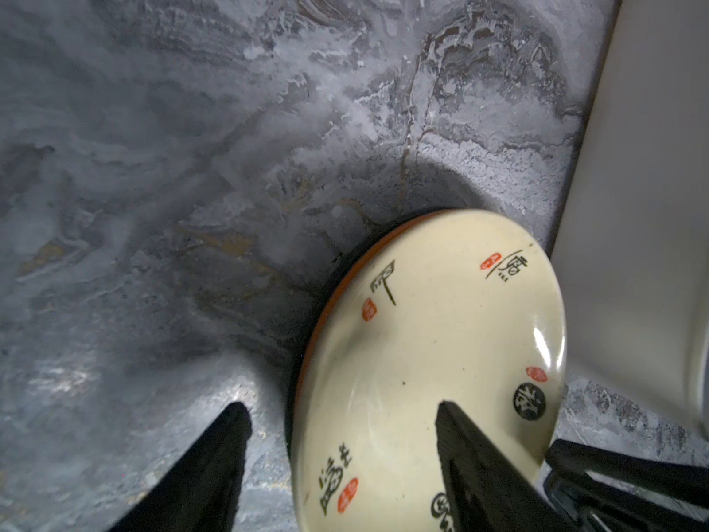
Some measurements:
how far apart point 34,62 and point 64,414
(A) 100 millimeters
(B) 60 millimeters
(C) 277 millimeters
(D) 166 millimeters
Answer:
A
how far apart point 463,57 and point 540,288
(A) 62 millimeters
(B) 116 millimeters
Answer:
B
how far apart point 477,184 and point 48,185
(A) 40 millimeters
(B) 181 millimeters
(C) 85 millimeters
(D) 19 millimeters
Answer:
B
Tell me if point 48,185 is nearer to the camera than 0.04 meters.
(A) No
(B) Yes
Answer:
A
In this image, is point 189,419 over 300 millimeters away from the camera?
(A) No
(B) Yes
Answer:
A
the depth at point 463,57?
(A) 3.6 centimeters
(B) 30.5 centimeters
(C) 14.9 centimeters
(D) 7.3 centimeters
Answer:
C
